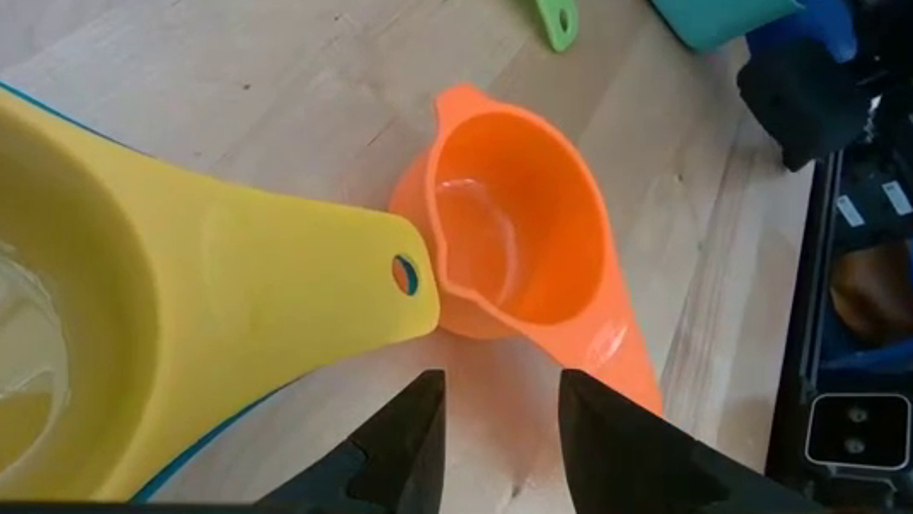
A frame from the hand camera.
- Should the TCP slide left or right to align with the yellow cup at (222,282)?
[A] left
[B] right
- A
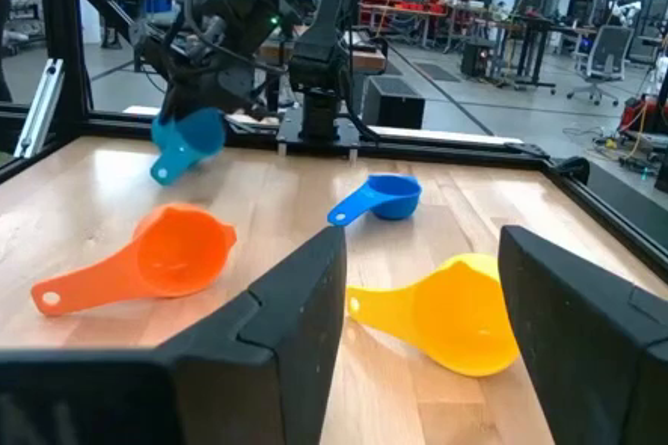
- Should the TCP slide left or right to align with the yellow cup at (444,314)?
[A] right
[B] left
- A
